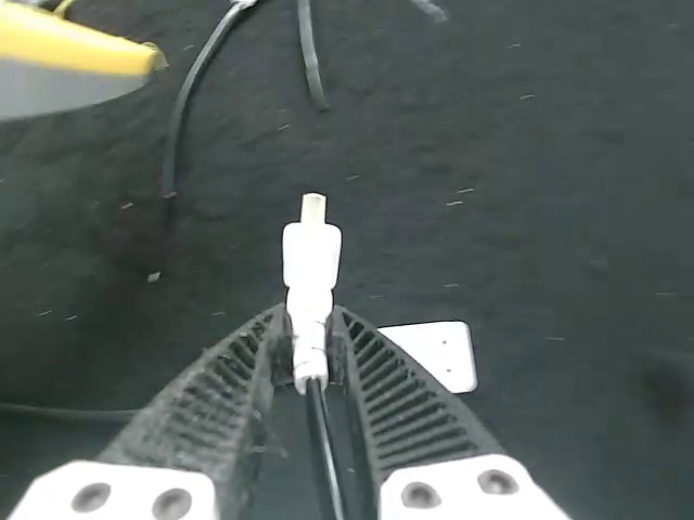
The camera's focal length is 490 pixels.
How far away from the viewer does the spot at column 397, row 408 sit (mm)? A rough figure will do. Just the number.
93
What distance separates the spot at column 569, row 252 from the camera (mm)? A rough figure will do. Just the number.
246
Depth to the spot at column 514, row 469, please. I need it in mm. A rough figure will do. Just the number.
77
what is distance of the spot at column 85, row 365 to the camera
I need it in mm. A rough figure will do. Just the number.
196
Estimate depth: the spot at column 294, row 174. I need it in mm. A rough figure will do. Just the number.
237
Can you tell how far the spot at column 414, row 190 is from the camera (mm)? A rough figure will do. Just the number.
244
Give me the range from the camera to the spot at column 517, row 251. I need it in mm. A rough figure will do. Just the number.
242
